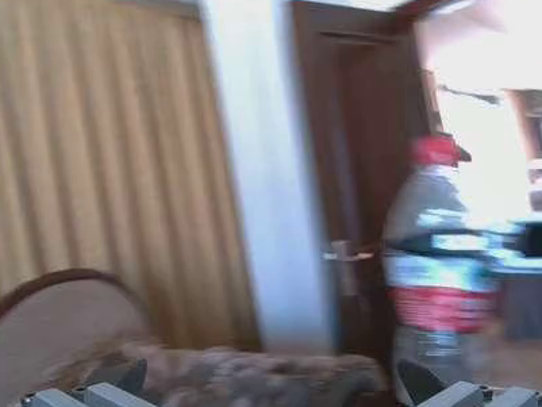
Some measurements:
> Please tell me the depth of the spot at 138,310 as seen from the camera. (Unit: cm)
It's roughly 190 cm from the lens.
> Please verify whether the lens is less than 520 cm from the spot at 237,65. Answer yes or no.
Yes
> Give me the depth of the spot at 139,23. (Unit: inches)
About 114 in.
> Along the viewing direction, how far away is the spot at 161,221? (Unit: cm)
Around 277 cm.
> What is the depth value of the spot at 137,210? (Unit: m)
That's 2.68 m.
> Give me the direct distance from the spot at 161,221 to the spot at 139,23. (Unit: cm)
About 107 cm apart.
